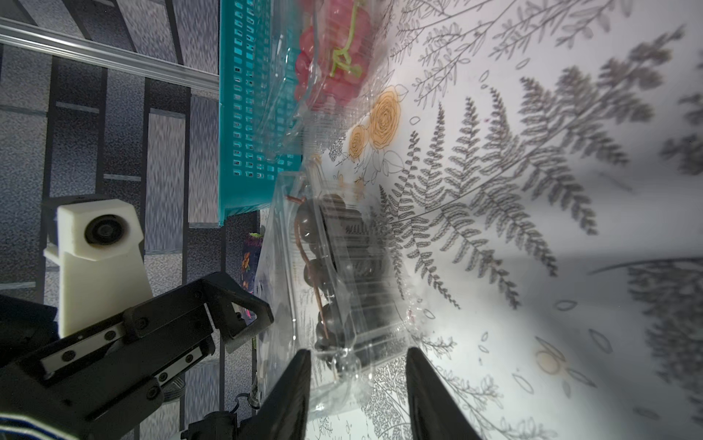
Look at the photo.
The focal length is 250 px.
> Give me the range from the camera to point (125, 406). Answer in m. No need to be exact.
0.16
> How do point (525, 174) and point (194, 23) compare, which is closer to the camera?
point (525, 174)
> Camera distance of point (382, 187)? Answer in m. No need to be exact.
0.18
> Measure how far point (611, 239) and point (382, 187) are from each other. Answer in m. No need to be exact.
0.13
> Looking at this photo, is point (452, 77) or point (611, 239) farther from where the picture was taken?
point (452, 77)
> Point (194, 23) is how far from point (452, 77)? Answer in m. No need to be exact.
0.69
